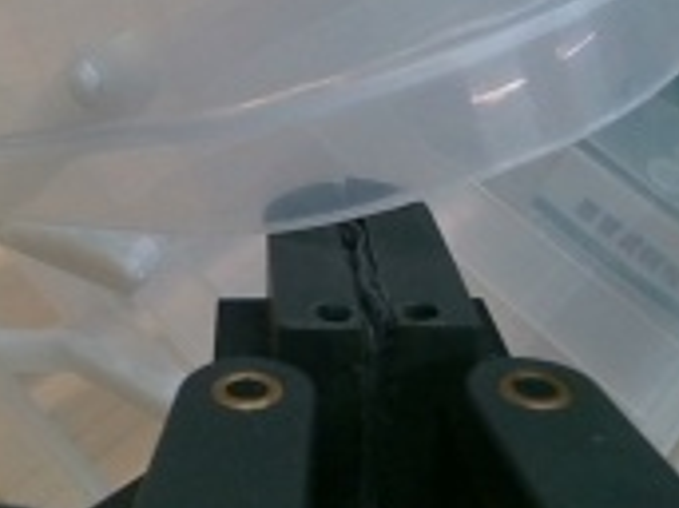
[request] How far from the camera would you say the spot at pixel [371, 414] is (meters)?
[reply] Approx. 0.084 m
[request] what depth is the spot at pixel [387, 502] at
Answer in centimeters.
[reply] Approx. 8.5 cm
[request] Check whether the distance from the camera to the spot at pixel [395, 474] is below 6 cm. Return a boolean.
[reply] False
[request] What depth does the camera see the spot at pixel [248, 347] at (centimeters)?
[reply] Approx. 9.0 cm
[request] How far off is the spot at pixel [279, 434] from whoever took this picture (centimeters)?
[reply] Approx. 6.8 cm
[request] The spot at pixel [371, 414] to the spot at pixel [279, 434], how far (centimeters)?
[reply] Approx. 1.8 cm
